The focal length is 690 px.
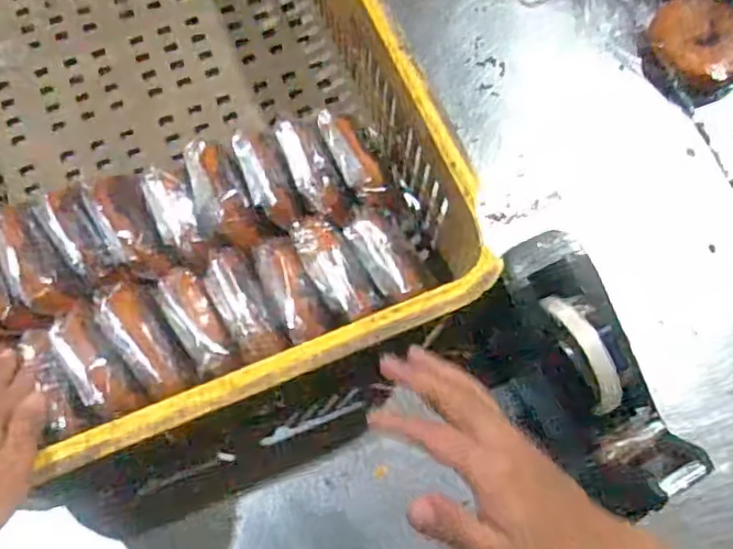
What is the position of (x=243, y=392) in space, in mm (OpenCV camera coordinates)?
(-74, 71, 420)

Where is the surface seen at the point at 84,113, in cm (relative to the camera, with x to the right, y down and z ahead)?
(-26.3, -15.0, 63.9)

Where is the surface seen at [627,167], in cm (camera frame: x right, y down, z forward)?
(24.3, -9.9, 63.8)

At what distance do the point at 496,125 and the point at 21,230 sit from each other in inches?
16.11

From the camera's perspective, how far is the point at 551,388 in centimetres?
50.3

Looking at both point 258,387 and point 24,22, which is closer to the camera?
point 258,387

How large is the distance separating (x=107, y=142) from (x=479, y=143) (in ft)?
1.122

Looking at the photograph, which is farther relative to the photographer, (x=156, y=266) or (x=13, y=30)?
(x=13, y=30)

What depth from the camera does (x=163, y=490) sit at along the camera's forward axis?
0.534 meters

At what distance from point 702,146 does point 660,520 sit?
33.9 cm

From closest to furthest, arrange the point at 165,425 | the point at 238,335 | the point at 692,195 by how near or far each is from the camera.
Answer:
the point at 165,425 → the point at 238,335 → the point at 692,195

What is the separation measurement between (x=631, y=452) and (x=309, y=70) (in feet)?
1.403

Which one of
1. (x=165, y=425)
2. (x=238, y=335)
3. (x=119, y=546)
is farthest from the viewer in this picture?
(x=119, y=546)

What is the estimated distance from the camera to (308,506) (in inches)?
21.31

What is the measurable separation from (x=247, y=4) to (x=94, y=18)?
0.492 ft

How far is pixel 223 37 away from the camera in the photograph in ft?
2.165

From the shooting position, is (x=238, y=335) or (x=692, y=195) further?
(x=692, y=195)

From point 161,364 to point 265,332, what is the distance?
7.6cm

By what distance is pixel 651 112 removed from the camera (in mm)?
649

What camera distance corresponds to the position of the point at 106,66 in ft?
2.133

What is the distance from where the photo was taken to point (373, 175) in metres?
0.513

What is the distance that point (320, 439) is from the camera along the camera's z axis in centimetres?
55.3

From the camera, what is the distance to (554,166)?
627mm
